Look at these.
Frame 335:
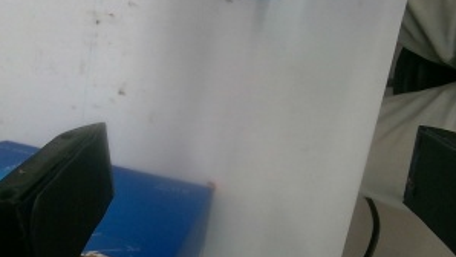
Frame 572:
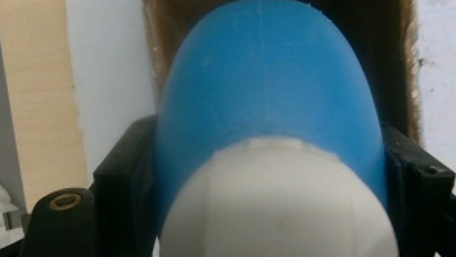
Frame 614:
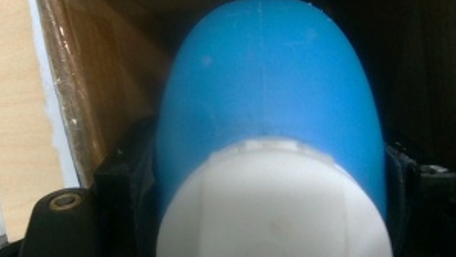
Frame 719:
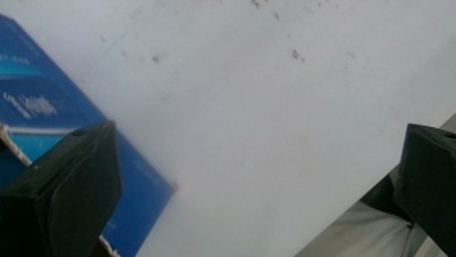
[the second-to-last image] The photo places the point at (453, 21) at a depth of 3.0 in.
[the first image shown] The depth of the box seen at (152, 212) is 10.7 in.
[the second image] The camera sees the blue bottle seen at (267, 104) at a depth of 3.0 in.
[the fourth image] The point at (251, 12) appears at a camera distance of 13.3 in.
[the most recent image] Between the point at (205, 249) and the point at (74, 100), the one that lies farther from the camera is the point at (205, 249).
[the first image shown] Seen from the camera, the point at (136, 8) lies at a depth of 13.1 in.
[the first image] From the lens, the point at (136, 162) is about 14.0 in away.
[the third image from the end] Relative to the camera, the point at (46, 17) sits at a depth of 12.8 in.
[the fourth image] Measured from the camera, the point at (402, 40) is 13.5 in away.
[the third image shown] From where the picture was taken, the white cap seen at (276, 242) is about 2.3 in away.
